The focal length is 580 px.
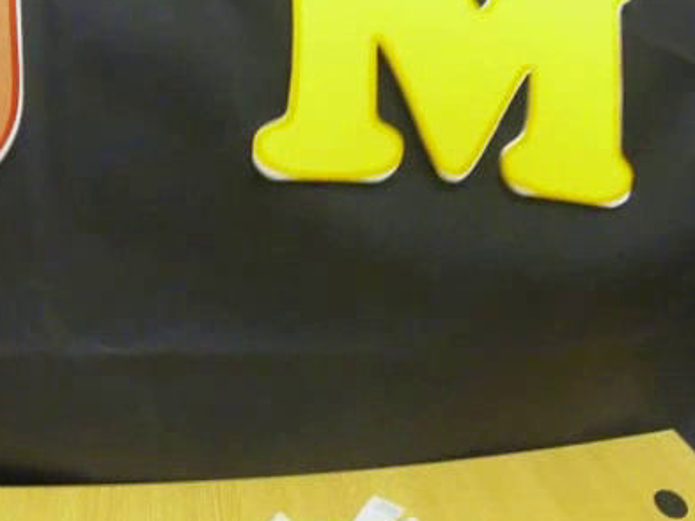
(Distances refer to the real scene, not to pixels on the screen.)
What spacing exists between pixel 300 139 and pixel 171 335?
20.4cm

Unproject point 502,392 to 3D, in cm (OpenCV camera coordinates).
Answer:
(16.4, 14.2, 55.7)

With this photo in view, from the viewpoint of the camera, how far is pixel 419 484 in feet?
1.629

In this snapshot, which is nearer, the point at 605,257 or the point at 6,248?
the point at 6,248

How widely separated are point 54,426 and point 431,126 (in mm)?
430

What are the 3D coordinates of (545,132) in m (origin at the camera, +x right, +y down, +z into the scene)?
(0.173, -0.131, 0.460)

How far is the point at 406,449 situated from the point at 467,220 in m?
0.260

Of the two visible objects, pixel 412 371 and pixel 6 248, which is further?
pixel 412 371

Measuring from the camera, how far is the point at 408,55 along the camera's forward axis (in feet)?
1.336

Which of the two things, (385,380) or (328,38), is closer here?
(328,38)

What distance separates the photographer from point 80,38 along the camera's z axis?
350mm

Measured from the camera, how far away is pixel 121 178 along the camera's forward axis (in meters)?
0.387

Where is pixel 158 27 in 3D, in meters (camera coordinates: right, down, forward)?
(-0.115, -0.195, 0.360)

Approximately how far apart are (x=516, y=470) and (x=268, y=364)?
29.6cm

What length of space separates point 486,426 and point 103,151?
0.464 meters

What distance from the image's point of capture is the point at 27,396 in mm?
416

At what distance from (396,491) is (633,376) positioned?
33.7 centimetres

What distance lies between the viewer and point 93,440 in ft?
1.454

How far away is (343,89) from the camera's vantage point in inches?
15.88

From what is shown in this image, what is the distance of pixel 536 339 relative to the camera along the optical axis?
21.66 inches

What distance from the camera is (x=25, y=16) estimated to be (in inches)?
12.85
